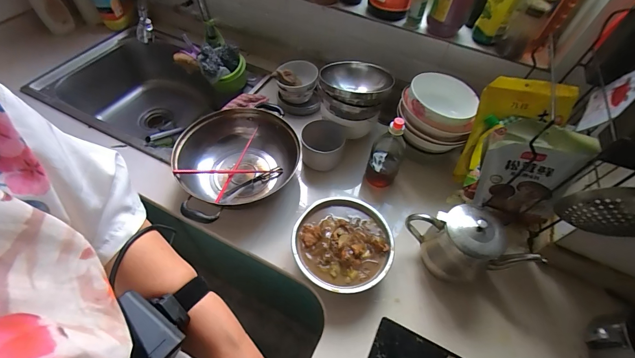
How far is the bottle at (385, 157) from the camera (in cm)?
66.2
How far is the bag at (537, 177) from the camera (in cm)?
54.5
